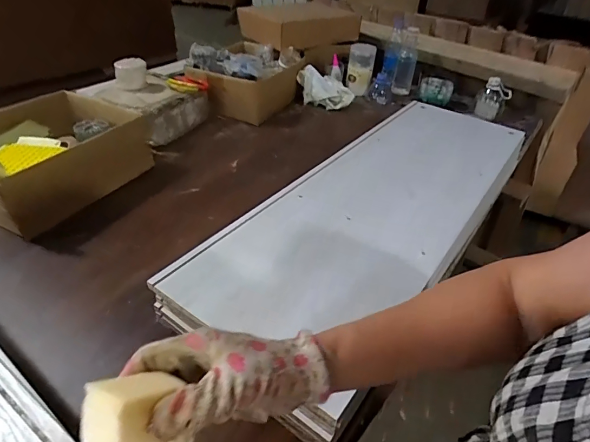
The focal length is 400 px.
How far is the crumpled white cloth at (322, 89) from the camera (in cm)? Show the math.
Opposite edges: (297, 74), (349, 104)
True size ≈ 19.5 cm
Apparent size = sqrt((349 - 297)^2 + (104 - 74)^2) = 60 px
Depth = focal length * true size / apparent size = 400 * 19.5 / 60 = 130.0 cm
